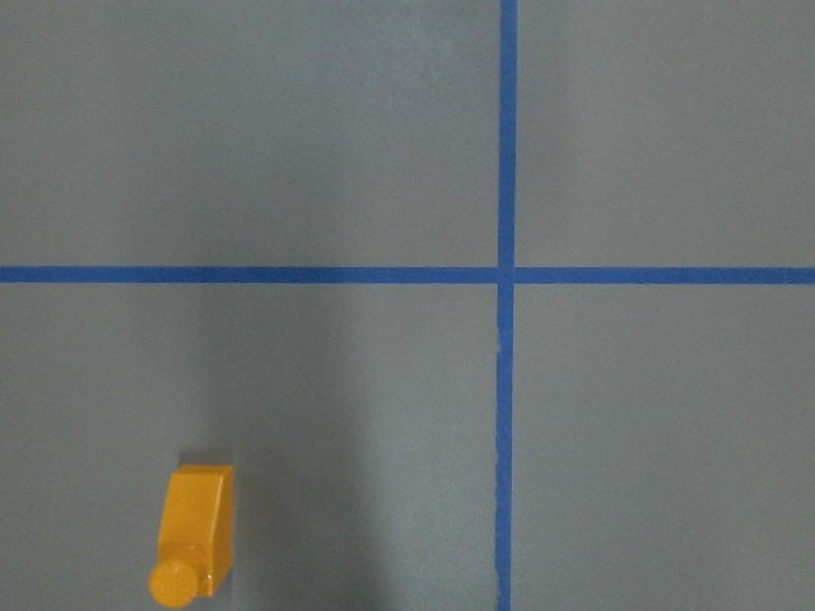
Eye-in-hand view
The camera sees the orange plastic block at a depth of 33 centimetres.
